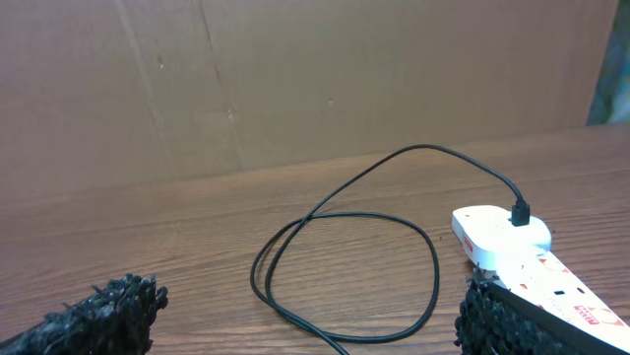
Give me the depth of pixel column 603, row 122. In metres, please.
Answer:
The depth is 0.592 m.
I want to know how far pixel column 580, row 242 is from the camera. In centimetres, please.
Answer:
Close to 33.8 cm.
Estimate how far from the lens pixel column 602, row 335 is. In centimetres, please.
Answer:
It's about 22.2 cm away.
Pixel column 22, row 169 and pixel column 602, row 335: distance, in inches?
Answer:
36.9 in or so.
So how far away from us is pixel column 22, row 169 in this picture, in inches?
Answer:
Roughly 26.3 in from the viewpoint.
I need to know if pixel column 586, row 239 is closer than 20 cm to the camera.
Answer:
nope
